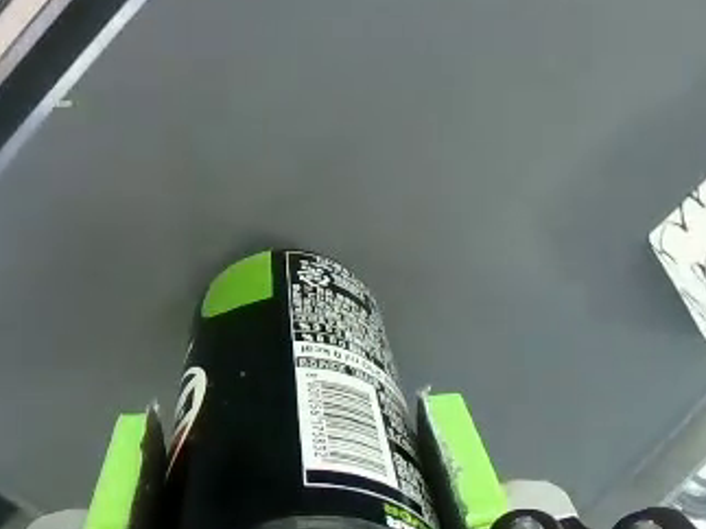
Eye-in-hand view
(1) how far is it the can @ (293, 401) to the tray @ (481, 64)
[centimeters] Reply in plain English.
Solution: Just about 12.1 centimetres.
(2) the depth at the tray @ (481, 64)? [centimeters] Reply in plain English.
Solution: Approximately 20.9 centimetres.
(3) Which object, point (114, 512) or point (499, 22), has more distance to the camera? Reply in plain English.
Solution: Probably point (499, 22).
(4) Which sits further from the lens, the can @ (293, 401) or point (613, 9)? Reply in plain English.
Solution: I think point (613, 9).
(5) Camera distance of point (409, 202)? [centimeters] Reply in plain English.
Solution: 22.0 centimetres from the camera.
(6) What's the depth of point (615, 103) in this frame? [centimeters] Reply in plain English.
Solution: Maybe 22.2 centimetres.
